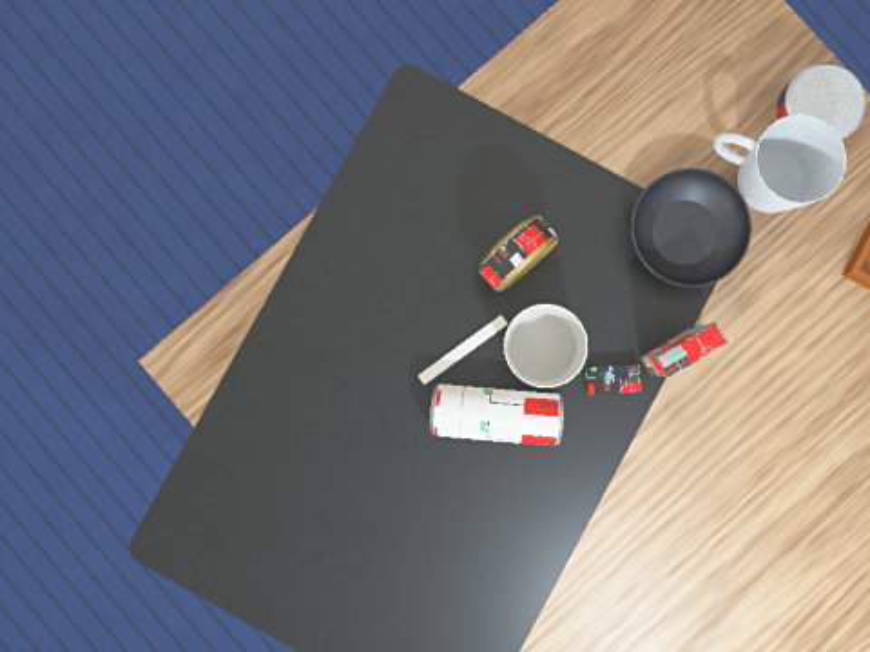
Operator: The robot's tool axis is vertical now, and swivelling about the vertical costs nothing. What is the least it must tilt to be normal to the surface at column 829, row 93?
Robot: 0 deg
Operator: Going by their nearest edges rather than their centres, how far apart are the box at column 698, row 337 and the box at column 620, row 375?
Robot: 7 mm
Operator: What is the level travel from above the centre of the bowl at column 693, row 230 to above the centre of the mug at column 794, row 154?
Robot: 111 mm
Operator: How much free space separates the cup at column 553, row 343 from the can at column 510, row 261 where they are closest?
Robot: 32 mm
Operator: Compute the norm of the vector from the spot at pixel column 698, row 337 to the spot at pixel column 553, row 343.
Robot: 162 mm
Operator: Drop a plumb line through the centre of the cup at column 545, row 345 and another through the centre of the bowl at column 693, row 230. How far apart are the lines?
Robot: 197 mm
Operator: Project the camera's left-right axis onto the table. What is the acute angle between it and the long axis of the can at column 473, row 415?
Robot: 5 deg
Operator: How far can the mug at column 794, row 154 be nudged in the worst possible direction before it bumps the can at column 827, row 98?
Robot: 9 mm
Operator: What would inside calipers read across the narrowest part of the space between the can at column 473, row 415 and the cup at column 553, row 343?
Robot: 9 mm
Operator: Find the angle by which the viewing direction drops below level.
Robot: 84 deg
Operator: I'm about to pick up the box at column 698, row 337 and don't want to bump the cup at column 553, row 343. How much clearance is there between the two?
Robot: 65 mm
